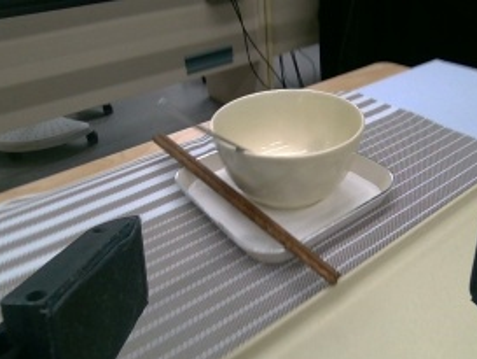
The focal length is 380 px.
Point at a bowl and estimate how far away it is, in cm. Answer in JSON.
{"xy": [296, 126], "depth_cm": 34.8}
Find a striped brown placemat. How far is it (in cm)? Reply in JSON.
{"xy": [221, 295], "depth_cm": 24.8}
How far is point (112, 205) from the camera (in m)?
0.335
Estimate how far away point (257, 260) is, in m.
0.271
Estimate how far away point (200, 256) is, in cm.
27.8
